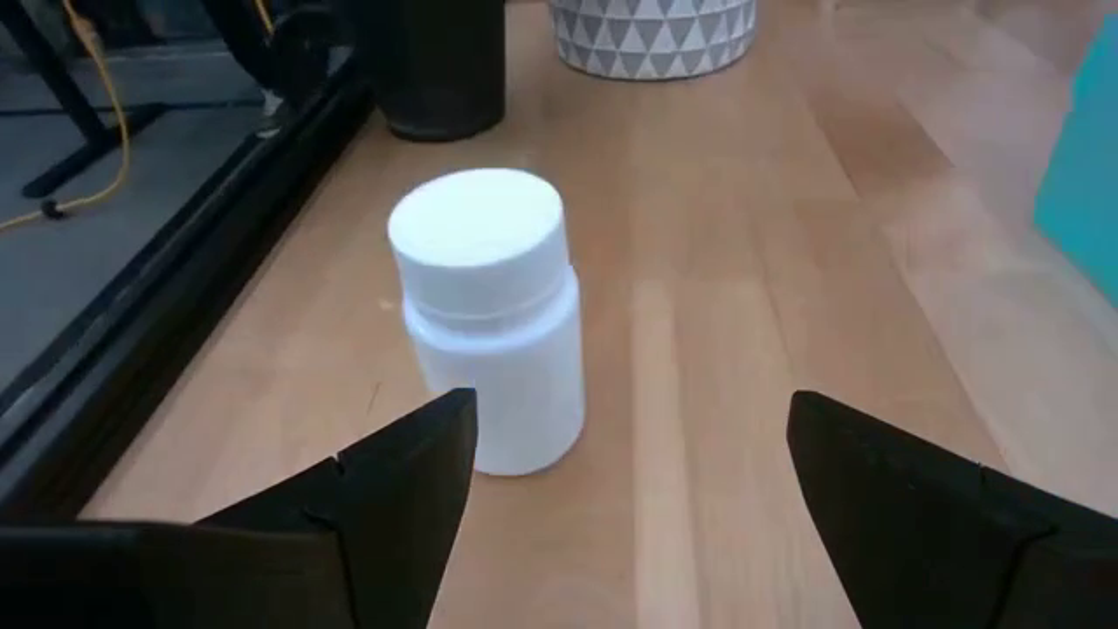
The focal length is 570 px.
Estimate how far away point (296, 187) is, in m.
0.26
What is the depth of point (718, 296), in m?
0.20
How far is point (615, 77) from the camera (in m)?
0.34
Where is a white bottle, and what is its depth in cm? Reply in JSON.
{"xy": [476, 226], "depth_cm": 11.6}
